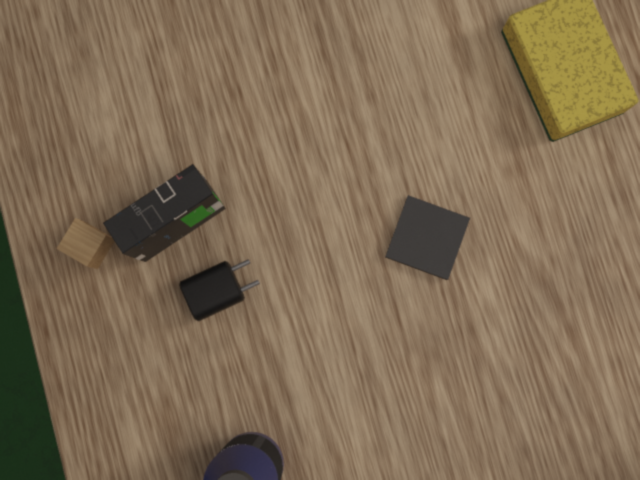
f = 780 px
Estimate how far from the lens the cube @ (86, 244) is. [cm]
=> 64.3 centimeters
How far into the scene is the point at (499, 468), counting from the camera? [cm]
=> 64.6 centimeters
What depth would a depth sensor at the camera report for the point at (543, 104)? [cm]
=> 65.7 centimeters
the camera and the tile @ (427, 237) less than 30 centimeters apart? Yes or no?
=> no
